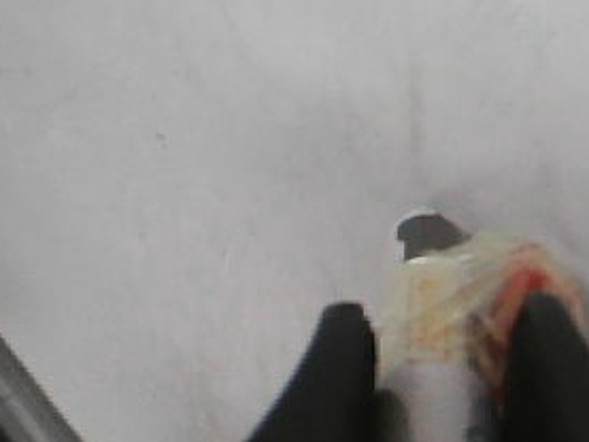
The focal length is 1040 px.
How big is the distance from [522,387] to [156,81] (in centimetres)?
19.8

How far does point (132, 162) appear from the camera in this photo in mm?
286

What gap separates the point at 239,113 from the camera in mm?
257

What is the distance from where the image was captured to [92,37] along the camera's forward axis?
28.9 cm

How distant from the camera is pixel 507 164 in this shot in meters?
0.209

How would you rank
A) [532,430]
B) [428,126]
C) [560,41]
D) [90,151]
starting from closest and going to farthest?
[532,430] < [560,41] < [428,126] < [90,151]

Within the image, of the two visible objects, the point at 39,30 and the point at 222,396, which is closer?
the point at 222,396

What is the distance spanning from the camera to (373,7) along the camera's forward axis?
225 mm

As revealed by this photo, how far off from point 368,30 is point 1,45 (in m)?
0.138

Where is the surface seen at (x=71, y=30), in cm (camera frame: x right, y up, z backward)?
(-6.1, 5.3, -29.6)

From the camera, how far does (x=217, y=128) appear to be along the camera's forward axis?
0.863 feet

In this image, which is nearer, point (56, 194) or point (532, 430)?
point (532, 430)

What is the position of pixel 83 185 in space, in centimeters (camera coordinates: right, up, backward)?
(-5.8, 1.0, -30.1)

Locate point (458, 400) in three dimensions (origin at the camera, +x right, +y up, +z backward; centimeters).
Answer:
(1.5, -1.6, -9.6)

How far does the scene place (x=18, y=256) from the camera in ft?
1.075

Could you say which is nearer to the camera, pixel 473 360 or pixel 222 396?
pixel 473 360

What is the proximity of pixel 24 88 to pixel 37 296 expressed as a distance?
2.40 inches

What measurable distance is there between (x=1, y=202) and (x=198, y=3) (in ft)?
0.345

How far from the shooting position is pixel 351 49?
231 mm

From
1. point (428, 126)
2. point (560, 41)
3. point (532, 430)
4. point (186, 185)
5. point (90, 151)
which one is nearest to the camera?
point (532, 430)

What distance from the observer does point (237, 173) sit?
26.1 centimetres

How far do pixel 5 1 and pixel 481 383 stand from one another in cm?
25.5
